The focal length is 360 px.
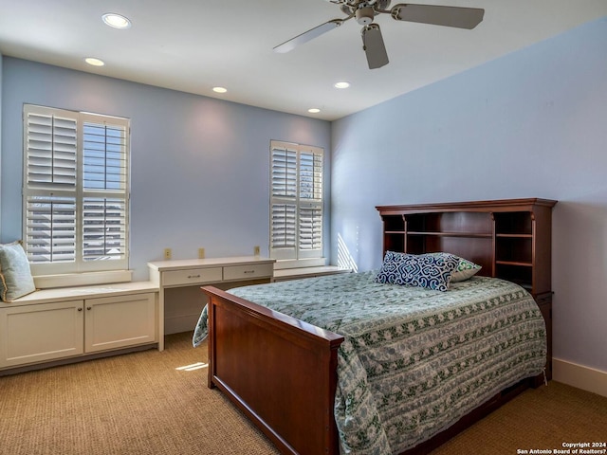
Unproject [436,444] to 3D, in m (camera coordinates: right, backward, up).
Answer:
(0.74, -1.99, -1.20)

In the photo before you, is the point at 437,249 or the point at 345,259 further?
the point at 345,259

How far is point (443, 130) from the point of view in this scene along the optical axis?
3.72 metres

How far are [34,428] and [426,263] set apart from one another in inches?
113

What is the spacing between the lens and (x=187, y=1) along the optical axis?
2.38m

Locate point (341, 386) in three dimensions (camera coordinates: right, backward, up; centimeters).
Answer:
(16, -154, -68)

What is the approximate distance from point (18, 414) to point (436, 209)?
11.7 feet

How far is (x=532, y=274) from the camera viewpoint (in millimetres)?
2738

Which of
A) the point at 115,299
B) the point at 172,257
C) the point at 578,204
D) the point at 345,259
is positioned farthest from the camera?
the point at 345,259

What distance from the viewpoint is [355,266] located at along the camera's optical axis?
4.76 meters

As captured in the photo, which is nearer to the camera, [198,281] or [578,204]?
[578,204]

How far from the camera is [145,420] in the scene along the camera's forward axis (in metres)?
2.30

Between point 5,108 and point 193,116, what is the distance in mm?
1671

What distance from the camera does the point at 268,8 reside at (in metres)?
2.45

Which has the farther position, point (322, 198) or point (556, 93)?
point (322, 198)

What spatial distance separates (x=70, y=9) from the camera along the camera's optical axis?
8.06 feet

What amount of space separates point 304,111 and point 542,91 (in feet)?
8.72

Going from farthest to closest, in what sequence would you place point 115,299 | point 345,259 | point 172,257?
point 345,259, point 172,257, point 115,299

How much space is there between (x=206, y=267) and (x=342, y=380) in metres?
2.43

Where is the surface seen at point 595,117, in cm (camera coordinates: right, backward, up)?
(215, -267, 82)

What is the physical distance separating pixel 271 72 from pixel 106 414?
123 inches

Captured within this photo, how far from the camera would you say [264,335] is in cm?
206

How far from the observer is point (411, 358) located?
6.00 feet
